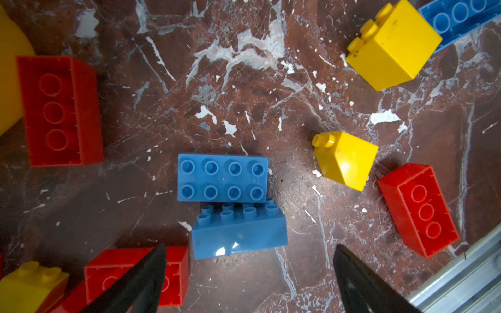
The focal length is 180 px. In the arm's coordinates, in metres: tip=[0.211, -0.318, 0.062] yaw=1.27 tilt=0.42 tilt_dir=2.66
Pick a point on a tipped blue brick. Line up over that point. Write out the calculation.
Tipped blue brick: pixel (238, 233)
Spot straight below the gripper: (245, 234)
Error right in the picture: about -0.005 m
Error up in the picture: about 0.002 m
Picture right, in the arm's axes = (cos(yaw), sin(yaw)) = (cos(1.27), sin(1.27)) = (0.296, 0.955)
Picture up, in the arm's axes = (-sin(yaw), cos(yaw)) = (-0.955, 0.296)
Move = error right * picture right + error up * picture up = -0.005 * (0.296, 0.955) + 0.002 * (-0.955, 0.296) = (-0.003, -0.004) m
New position = tip + move = (0.211, -0.318) + (-0.003, -0.004) = (0.208, -0.322) m
Length of the move = sqrt((-0.003)^2 + (-0.004)^2) = 0.005 m
Already lined up (within 0.02 m)? 0.005 < 0.02, so yes
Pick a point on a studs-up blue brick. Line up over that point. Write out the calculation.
Studs-up blue brick: pixel (222, 177)
Spot straight below the gripper: (245, 234)
Error right in the picture: about -0.015 m
Error up in the picture: about 0.035 m
Picture right, in the arm's axes = (cos(yaw), sin(yaw)) = (cos(1.27), sin(1.27)) = (0.296, 0.955)
Picture up, in the arm's axes = (-sin(yaw), cos(yaw)) = (-0.955, 0.296)
Move = error right * picture right + error up * picture up = -0.015 * (0.296, 0.955) + 0.035 * (-0.955, 0.296) = (-0.038, -0.004) m
New position = tip + move = (0.211, -0.318) + (-0.038, -0.004) = (0.173, -0.322) m
Length of the move = sqrt((-0.038)^2 + (-0.004)^2) = 0.038 m
Already lined up (within 0.02 m)? 0.038 >= 0.02, so no
